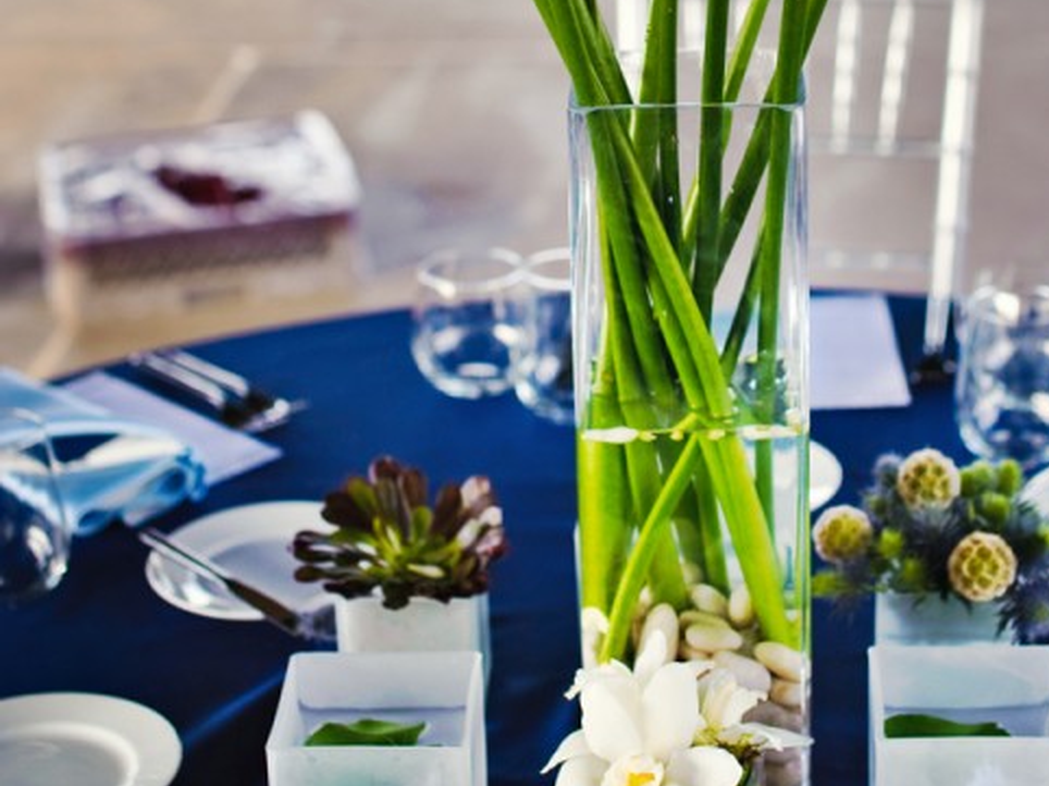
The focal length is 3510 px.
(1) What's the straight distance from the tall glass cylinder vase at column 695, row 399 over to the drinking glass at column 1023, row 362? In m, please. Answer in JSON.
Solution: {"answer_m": 0.40}
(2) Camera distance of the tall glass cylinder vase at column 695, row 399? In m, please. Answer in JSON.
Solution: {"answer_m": 1.45}
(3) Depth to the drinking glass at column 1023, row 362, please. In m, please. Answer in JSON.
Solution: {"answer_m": 1.81}
